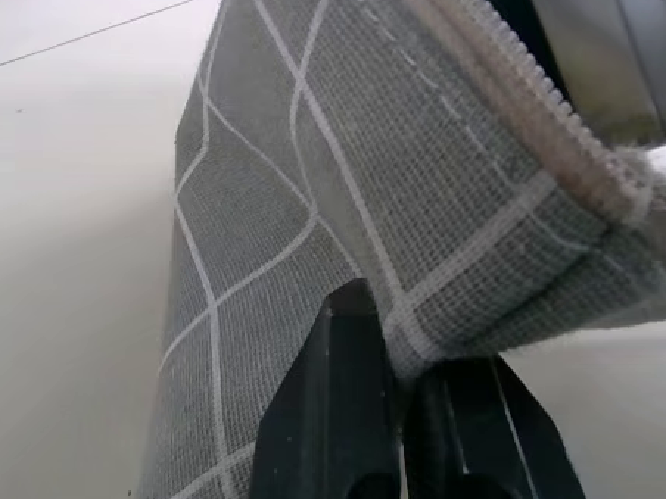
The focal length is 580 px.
Q1. please estimate depth for the grey plaid pouch at pixel column 360, row 187
A1. ~79 mm.

Q2. If you measured from the camera, would point column 9, row 56 or point column 302, row 214 be closer?
A2. Point column 302, row 214.

Q3. Compute the norm of the vector from the grey plaid pouch at pixel column 360, row 187 to point column 389, row 249.
A3. ~12 mm.

